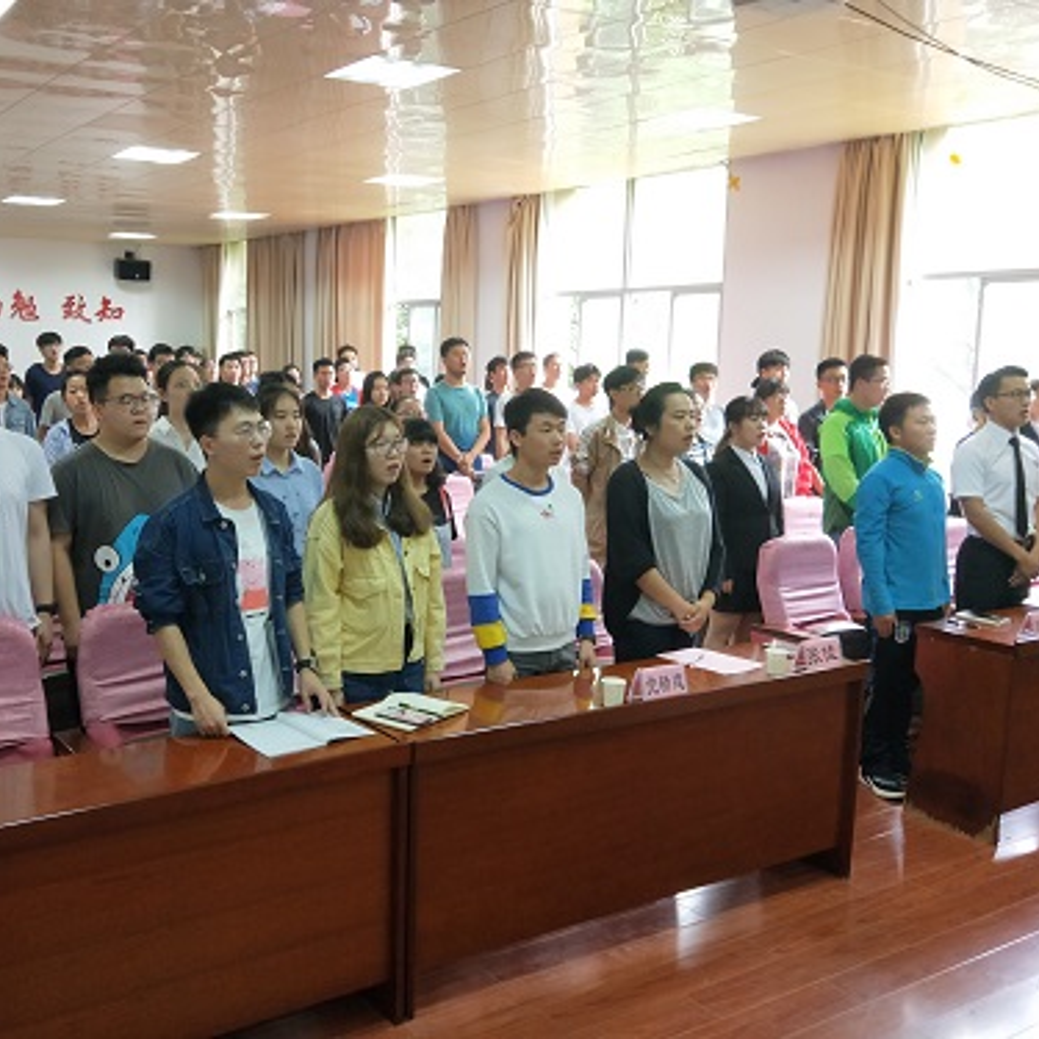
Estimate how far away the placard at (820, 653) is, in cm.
326.4
